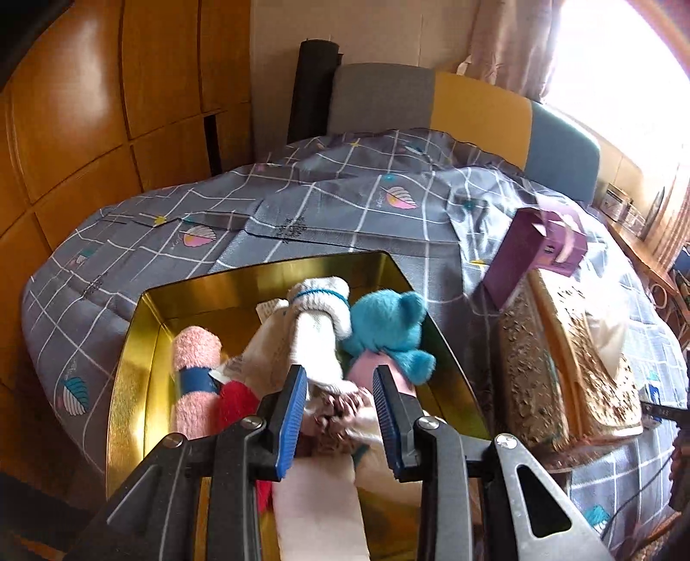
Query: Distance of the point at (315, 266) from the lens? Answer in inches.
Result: 10.8 inches.
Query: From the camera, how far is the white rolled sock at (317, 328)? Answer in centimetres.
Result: 19.2 centimetres.
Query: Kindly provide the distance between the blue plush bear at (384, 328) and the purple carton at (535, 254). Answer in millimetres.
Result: 191 millimetres.
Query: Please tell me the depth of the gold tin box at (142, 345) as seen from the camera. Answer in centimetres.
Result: 21.6 centimetres.
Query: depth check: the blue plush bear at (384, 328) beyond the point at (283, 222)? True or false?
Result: False.
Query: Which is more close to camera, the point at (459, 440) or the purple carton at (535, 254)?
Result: The point at (459, 440).
